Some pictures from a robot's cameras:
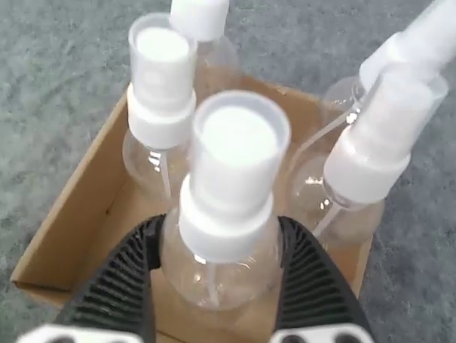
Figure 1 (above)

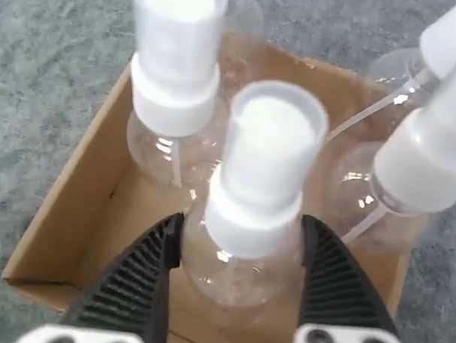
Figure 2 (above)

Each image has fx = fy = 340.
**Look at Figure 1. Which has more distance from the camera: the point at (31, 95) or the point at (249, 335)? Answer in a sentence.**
The point at (31, 95) is the more distant one.

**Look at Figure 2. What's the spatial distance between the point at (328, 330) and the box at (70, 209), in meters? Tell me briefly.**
About 0.152 meters apart.

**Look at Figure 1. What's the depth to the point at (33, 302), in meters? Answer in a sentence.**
The depth is 0.205 meters.

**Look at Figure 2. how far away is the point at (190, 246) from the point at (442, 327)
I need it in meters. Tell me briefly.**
About 0.151 meters apart.

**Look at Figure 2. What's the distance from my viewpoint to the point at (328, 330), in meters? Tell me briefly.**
Roughly 0.079 meters.

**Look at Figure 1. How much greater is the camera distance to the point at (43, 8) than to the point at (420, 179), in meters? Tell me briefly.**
0.073 meters farther.

